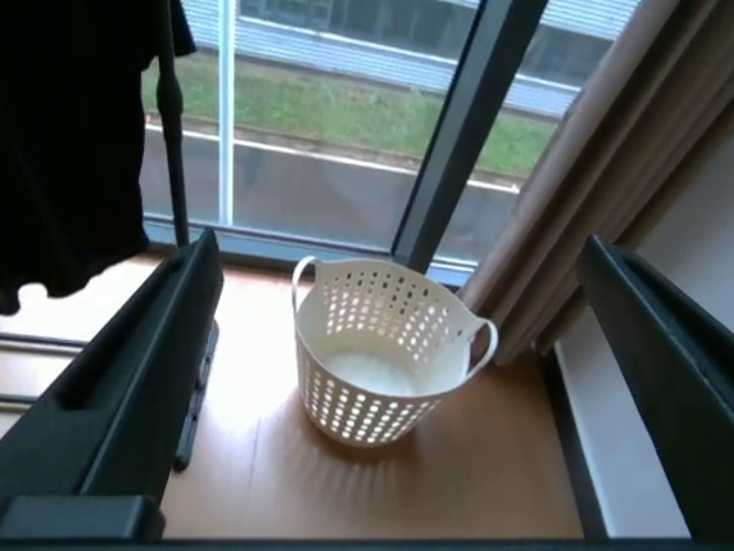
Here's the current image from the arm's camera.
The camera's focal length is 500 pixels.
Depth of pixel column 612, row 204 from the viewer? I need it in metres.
roughly 1.178 m

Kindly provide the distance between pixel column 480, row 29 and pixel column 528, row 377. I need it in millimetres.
roughly 996 mm

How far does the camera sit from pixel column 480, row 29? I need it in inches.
roughly 41.8 in

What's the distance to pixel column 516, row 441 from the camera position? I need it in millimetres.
roughly 1370 mm

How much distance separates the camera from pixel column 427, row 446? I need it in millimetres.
roughly 1300 mm

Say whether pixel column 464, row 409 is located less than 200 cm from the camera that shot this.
yes

